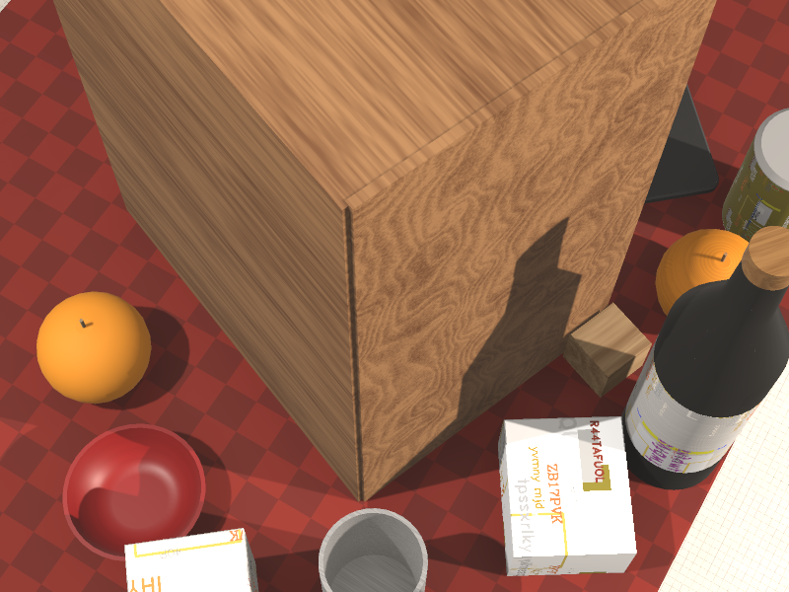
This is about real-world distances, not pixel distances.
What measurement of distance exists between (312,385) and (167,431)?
0.153 meters

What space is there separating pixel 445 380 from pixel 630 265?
24.8 cm

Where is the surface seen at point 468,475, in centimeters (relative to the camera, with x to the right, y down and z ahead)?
(5.4, 12.9, 97.5)

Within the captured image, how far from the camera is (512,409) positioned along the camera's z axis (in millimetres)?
996

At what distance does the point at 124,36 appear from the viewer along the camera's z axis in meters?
0.724

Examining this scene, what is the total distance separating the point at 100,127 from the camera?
3.115ft

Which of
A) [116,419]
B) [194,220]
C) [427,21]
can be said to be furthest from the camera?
[116,419]

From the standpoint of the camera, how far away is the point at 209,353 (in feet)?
3.325

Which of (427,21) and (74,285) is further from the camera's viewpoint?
(74,285)

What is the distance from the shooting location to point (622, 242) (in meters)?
0.892

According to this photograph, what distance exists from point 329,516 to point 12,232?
1.111 feet

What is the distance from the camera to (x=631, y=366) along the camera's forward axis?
988mm

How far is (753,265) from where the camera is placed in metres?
0.714

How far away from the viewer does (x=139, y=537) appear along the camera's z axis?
949 millimetres

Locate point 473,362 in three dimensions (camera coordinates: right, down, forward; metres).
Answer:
(0.051, 0.043, 0.877)

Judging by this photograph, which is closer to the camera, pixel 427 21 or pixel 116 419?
pixel 427 21

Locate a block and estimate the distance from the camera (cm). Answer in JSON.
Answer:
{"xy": [607, 349], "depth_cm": 97.2}

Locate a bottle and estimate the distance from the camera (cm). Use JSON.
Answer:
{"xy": [710, 368], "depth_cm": 79.3}

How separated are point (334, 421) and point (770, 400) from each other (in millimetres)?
1060
